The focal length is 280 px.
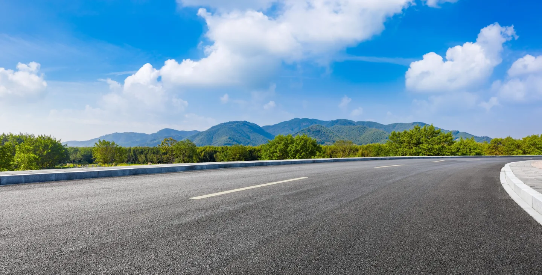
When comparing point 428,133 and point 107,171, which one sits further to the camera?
point 428,133

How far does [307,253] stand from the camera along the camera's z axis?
2.38 meters

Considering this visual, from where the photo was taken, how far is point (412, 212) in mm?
3973

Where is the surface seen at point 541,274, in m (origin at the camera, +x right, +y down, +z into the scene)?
(2.07, 1.05, 2.11)

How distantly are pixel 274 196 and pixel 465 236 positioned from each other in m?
2.85

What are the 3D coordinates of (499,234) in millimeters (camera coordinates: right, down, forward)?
(2550, 1085, 3070)

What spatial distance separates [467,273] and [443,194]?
404 centimetres

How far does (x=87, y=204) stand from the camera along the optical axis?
4145 millimetres

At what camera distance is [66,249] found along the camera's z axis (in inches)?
93.0

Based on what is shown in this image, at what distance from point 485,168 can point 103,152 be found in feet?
261

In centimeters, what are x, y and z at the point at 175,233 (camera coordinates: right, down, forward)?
(-97, 99, 282)

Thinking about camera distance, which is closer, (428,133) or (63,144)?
(428,133)

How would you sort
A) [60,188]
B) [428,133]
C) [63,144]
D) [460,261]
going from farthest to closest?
[63,144] → [428,133] → [60,188] → [460,261]

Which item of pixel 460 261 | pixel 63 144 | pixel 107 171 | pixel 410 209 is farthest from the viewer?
pixel 63 144

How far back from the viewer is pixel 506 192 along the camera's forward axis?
20.4 ft

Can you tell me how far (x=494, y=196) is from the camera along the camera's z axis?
5602 mm

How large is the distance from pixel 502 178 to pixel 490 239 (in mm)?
7941

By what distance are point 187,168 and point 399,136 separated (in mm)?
64823

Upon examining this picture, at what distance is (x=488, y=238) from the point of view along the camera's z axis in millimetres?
2918

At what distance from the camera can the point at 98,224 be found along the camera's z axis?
310 centimetres

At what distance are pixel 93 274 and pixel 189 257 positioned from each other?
0.67 metres

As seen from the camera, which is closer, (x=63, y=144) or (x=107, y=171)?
(x=107, y=171)

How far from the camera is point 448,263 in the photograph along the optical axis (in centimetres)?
226
